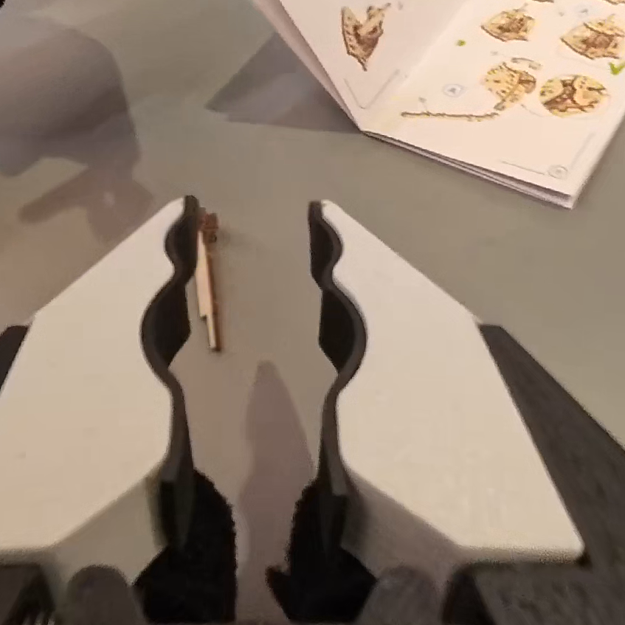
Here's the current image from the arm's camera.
(1) From this vantage point, how far off is the spot at pixel (x=608, y=404), in millimeters? Just the number.
Solution: 194
(2) Okay, the spot at pixel (x=465, y=6) versus the spot at pixel (x=223, y=543): which one's closer to the camera?
Solution: spot at pixel (x=223, y=543)
(3) Is it the case that the spot at pixel (x=492, y=619) is closer to the camera than the spot at pixel (x=494, y=44)? Write 1 for yes and 0 for no.
Solution: 1
